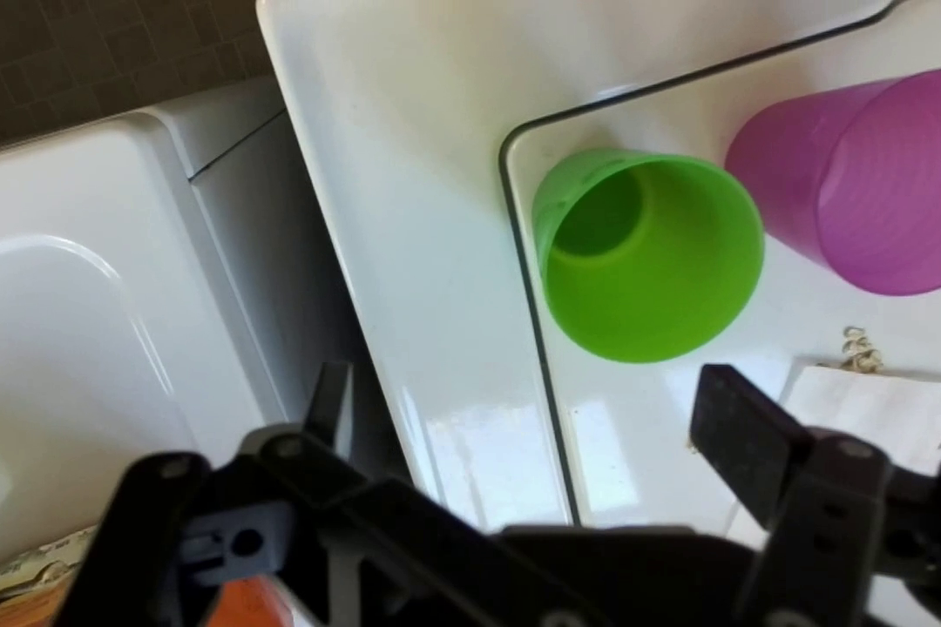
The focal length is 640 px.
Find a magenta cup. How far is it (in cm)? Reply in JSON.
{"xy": [869, 205], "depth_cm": 27.3}
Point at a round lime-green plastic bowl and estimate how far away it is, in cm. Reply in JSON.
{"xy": [649, 227], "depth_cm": 29.7}
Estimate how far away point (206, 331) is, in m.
0.312
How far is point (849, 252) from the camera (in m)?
0.257
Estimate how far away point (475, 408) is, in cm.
34.1
